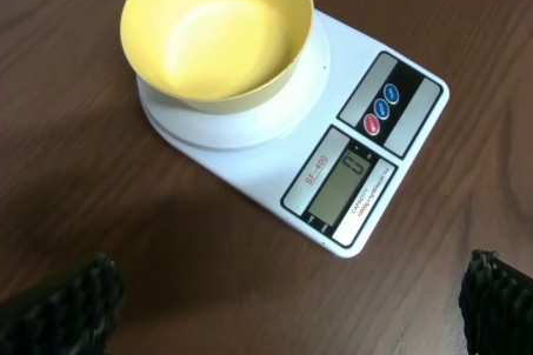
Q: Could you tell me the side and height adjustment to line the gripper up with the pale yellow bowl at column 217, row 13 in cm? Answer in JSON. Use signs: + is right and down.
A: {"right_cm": -5.6, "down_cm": -3.5}
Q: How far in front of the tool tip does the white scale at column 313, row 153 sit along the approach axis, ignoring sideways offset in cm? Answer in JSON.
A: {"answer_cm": 16.3}
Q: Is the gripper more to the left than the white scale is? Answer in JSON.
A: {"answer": true}
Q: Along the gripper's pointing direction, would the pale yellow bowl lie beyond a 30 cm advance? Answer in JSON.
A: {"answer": false}
